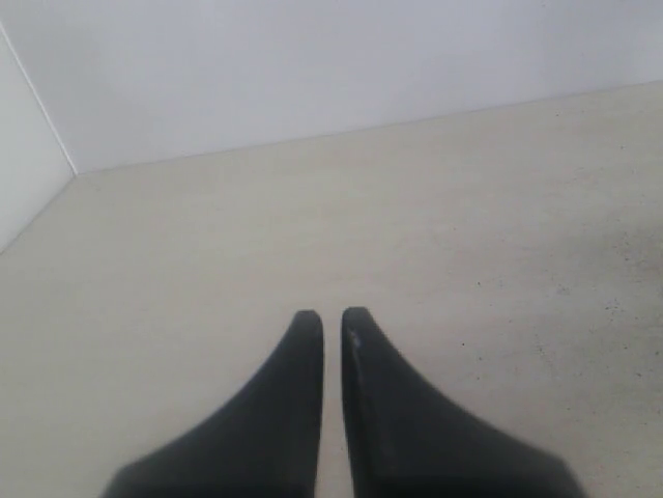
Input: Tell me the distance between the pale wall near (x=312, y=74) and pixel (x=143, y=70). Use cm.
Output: 19.3 cm
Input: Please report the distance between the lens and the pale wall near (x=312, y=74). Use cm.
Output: 59.4 cm
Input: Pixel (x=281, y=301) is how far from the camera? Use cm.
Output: 39.8 cm
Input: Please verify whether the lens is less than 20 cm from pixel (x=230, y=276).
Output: no
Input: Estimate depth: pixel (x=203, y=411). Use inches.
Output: 12.7 in
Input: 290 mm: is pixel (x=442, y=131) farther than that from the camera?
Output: yes
